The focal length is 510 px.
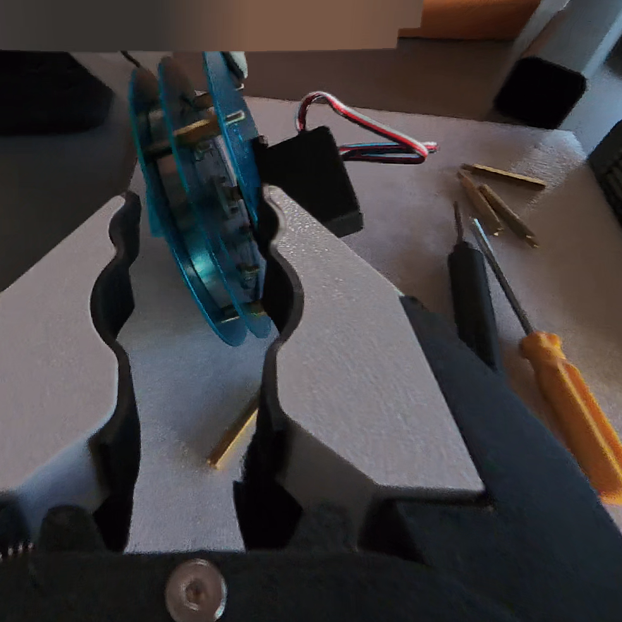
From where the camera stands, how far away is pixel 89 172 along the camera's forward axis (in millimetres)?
275

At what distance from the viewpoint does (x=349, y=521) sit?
7.1 cm

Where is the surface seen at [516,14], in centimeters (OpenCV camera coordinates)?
(15.3, -23.5, 41.2)

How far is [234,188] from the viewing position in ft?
0.621

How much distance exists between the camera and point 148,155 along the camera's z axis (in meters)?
0.153

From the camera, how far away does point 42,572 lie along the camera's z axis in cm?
5.1

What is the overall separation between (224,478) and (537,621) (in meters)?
0.161

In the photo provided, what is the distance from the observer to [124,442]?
0.242 ft

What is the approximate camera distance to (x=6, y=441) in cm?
6.5

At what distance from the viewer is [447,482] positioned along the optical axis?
73 millimetres

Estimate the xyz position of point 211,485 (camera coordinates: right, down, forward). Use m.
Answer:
(-0.043, 0.066, 0.206)

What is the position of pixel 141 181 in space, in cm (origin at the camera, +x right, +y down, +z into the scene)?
(-10.2, -7.7, 27.7)

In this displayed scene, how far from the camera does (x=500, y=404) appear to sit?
0.277 feet

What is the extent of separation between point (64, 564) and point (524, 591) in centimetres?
4.8
